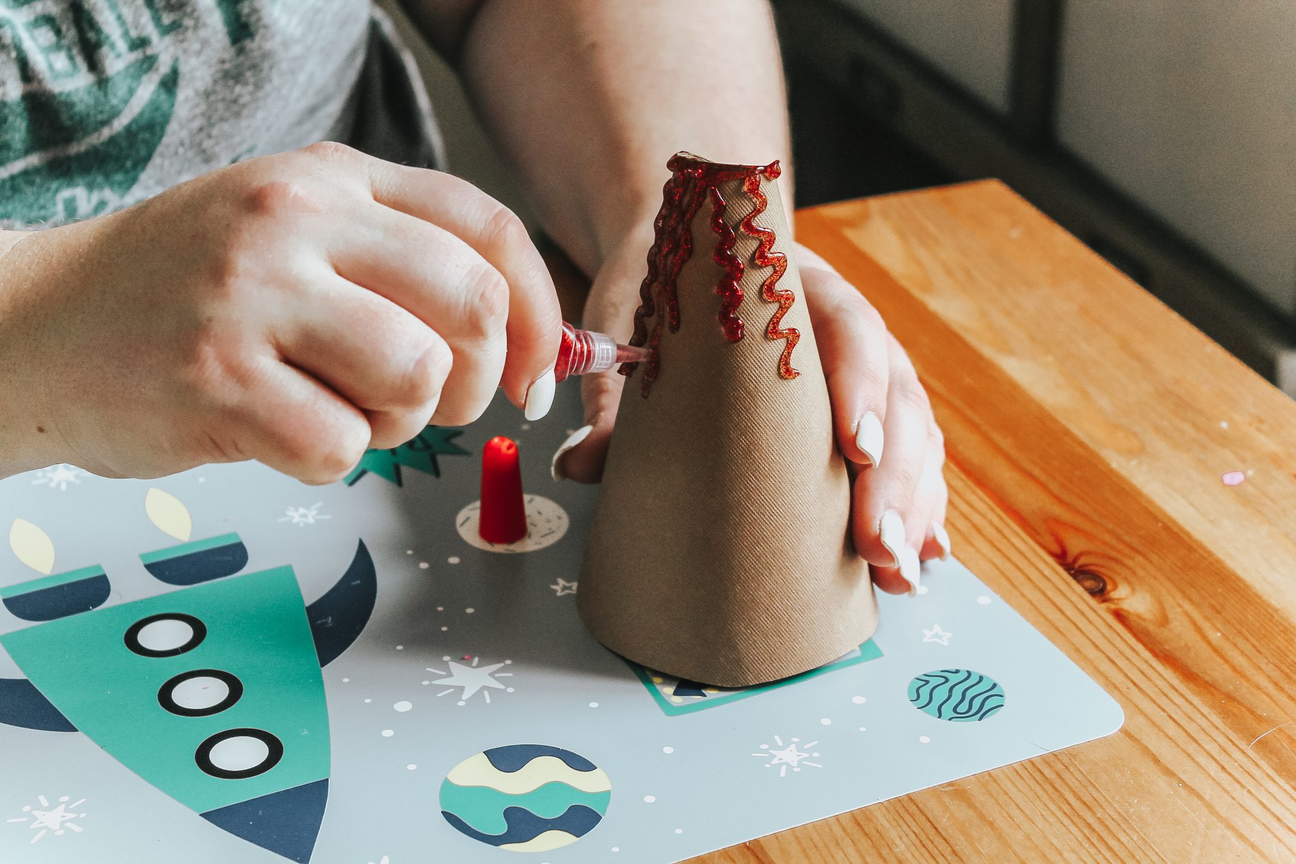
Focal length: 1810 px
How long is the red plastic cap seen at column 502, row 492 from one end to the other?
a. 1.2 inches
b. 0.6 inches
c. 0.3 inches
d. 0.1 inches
a. 1.2 inches

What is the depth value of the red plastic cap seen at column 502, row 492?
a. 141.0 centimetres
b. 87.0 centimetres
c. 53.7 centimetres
c. 53.7 centimetres

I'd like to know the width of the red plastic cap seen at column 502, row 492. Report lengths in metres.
0.012 metres

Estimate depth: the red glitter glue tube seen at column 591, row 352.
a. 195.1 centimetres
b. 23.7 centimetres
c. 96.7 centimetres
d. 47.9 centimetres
d. 47.9 centimetres

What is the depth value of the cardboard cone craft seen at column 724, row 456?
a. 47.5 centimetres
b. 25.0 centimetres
a. 47.5 centimetres

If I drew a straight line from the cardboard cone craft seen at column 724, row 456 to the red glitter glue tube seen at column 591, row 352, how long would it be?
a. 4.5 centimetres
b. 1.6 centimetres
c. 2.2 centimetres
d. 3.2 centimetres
a. 4.5 centimetres

